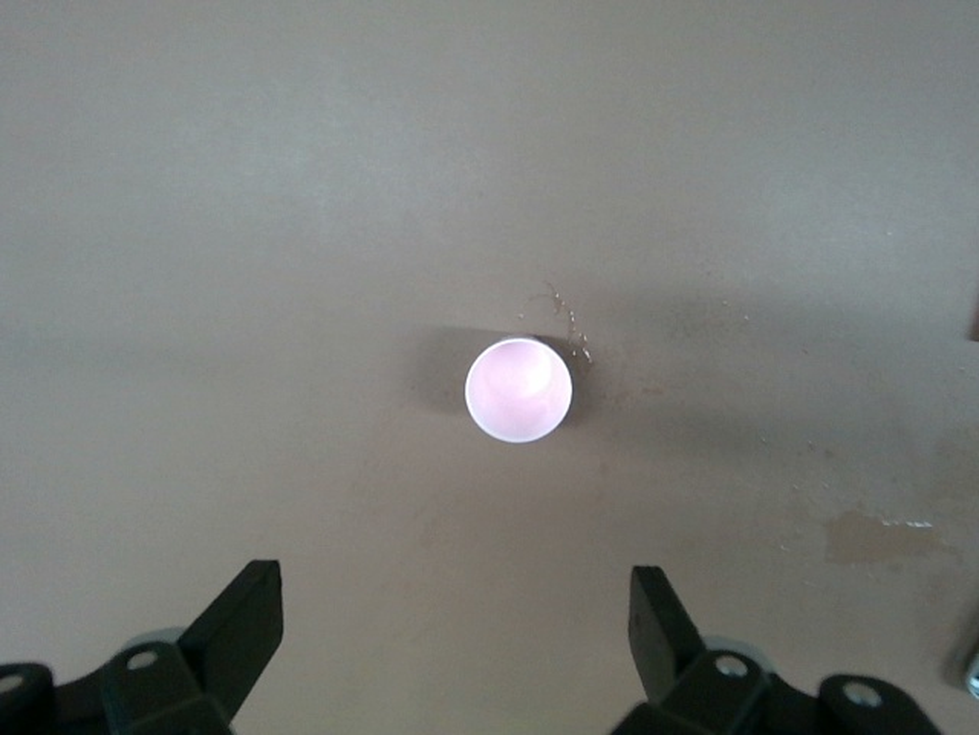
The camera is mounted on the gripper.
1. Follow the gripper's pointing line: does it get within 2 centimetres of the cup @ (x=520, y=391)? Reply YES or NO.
NO
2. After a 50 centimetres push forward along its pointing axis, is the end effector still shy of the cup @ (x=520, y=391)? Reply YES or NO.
NO
